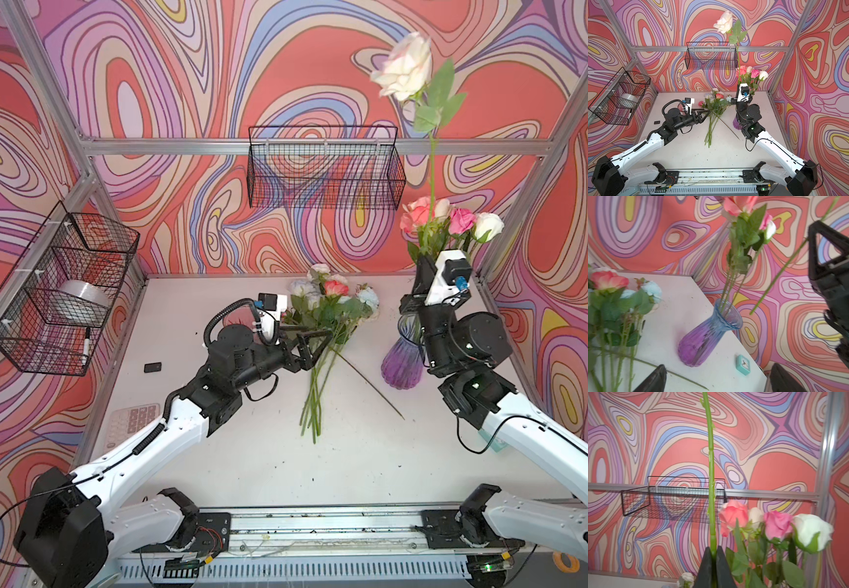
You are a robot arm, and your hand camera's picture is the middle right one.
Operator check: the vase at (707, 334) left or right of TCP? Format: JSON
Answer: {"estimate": "left"}
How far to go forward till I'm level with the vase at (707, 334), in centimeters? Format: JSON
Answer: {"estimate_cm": 22.0}
